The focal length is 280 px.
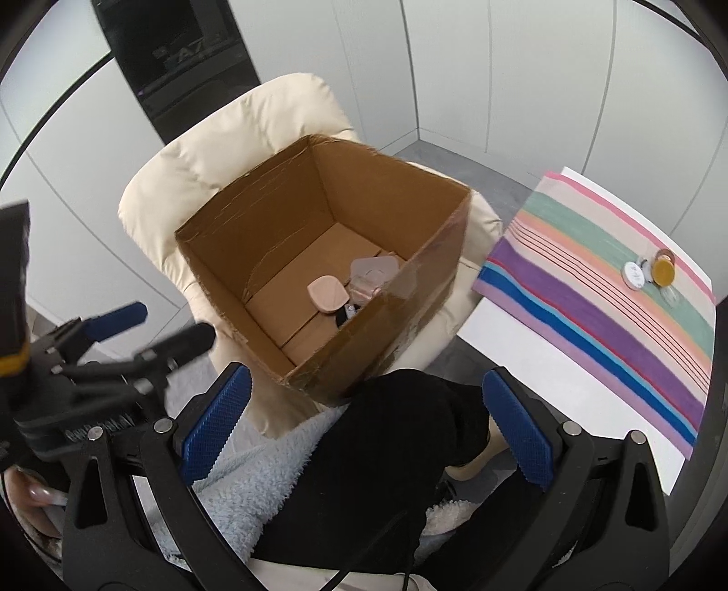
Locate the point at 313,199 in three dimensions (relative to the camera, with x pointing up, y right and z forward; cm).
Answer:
(16.4, -9.6, 50.2)

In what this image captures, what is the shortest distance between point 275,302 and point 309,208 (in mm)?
186

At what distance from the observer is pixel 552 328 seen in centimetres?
34.5

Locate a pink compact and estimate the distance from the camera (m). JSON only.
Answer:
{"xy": [327, 293], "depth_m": 0.449}

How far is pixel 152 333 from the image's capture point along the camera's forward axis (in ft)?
3.071

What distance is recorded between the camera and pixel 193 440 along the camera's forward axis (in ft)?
0.198

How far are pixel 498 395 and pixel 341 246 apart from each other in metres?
0.472

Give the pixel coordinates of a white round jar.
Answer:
(633,274)

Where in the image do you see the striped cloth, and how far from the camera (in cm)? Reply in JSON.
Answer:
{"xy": [605, 300], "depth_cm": 34.2}

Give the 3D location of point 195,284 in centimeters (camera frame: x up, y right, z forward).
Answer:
(0.6, -30.0, 43.3)

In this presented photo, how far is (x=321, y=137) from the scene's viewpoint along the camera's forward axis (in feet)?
1.289

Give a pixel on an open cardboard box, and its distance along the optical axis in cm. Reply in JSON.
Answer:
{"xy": [409, 291], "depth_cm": 28.1}

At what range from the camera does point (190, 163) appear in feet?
1.385

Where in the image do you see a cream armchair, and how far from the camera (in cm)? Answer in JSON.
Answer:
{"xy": [255, 118], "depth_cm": 46.4}

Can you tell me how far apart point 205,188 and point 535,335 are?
2.048 feet

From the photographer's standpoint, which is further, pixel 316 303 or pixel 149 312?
pixel 149 312

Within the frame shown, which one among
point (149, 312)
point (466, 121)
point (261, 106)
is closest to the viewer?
point (261, 106)

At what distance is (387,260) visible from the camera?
464 millimetres

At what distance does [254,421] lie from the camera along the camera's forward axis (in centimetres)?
29.3

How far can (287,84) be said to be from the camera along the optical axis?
452 millimetres

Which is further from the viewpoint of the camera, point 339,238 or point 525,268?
point 339,238

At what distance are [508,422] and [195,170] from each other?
58.3 centimetres

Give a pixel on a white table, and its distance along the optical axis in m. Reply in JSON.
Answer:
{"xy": [546, 363], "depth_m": 0.324}
